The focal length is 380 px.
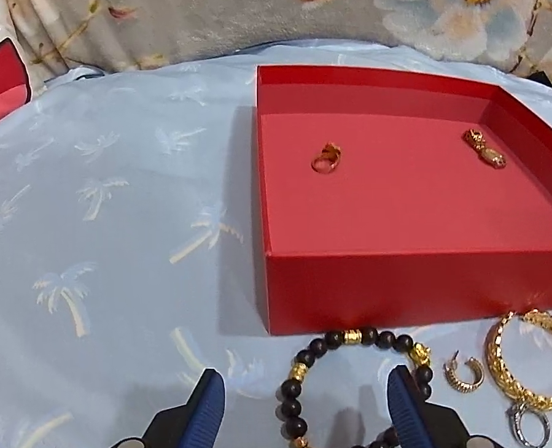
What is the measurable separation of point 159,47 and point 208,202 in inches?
13.59

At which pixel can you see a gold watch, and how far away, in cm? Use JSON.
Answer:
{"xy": [484, 150], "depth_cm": 29.1}

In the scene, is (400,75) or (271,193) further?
(400,75)

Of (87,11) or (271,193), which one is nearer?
(271,193)

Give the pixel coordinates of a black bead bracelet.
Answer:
[331, 340]

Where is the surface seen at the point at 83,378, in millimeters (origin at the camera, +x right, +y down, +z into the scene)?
(-85, 64, 139)

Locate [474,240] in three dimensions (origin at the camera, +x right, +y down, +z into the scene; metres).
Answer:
(0.122, 0.008, 0.211)

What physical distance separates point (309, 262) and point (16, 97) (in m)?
0.447

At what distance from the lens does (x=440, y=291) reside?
14.6 cm

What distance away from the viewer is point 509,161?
0.292m

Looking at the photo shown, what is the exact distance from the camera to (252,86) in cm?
37.8

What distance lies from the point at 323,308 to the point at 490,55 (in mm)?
503

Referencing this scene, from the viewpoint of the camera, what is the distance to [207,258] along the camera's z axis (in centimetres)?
19.9

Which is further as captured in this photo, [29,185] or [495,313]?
[29,185]

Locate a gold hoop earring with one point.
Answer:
(466, 374)

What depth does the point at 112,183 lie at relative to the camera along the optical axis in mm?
260

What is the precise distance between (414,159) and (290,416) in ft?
0.737

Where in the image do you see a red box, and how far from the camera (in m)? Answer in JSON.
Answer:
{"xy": [456, 289], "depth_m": 0.146}

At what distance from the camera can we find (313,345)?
150 mm

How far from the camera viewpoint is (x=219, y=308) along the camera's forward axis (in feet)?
0.564

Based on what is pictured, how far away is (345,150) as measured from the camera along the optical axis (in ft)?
0.946

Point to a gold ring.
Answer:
(324, 159)
